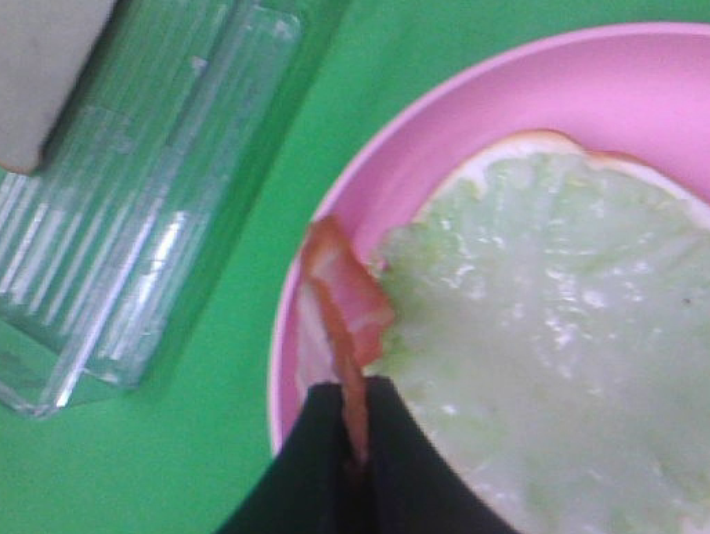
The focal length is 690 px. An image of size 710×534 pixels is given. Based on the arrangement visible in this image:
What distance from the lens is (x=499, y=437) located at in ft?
0.667

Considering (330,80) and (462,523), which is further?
(330,80)

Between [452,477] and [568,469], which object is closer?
[452,477]

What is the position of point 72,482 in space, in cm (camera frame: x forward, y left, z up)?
(28.3, 11.5, -8.7)

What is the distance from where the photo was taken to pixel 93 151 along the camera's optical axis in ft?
1.013

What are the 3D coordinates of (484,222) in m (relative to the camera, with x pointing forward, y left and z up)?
(0.217, -0.040, 0.014)

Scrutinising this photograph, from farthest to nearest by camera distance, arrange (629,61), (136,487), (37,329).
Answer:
(37,329) → (136,487) → (629,61)

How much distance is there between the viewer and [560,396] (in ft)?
0.655

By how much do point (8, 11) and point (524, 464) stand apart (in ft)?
0.850

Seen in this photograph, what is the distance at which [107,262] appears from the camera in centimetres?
29.1

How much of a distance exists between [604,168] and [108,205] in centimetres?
20.4

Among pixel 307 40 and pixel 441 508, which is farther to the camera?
pixel 307 40

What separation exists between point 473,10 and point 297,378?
15.2cm

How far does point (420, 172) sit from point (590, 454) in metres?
0.104

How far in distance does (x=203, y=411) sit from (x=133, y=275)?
2.60 inches

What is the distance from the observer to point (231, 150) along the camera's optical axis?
0.284m

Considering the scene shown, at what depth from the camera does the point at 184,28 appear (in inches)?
11.98

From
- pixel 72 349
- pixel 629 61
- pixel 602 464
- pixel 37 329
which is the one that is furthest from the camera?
pixel 37 329

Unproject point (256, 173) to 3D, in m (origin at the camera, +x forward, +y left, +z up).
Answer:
(0.279, 0.040, 0.038)

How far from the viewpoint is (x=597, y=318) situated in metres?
0.200

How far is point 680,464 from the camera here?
0.186 meters

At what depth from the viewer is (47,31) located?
11.64 inches

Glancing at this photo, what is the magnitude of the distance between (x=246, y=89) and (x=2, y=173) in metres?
0.130
